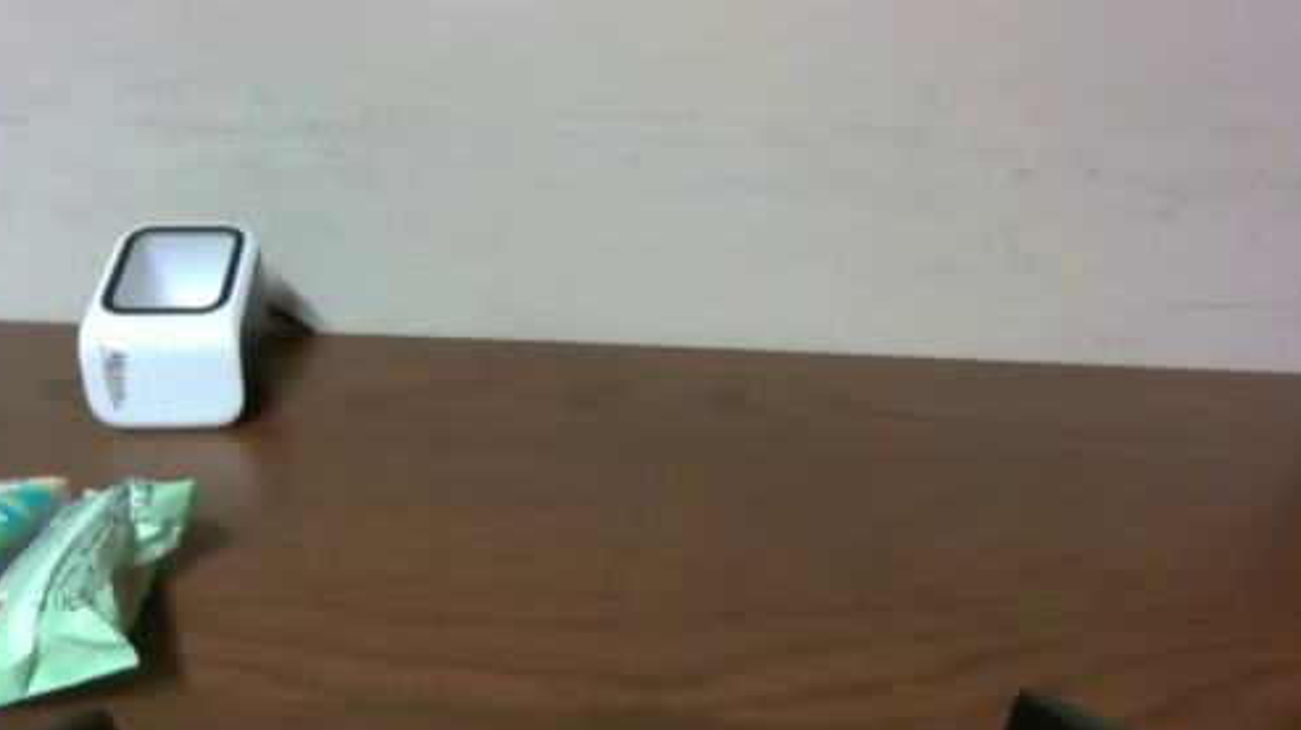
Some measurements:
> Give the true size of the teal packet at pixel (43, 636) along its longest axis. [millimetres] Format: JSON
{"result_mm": 105}
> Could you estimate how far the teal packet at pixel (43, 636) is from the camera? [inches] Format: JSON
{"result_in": 11.7}
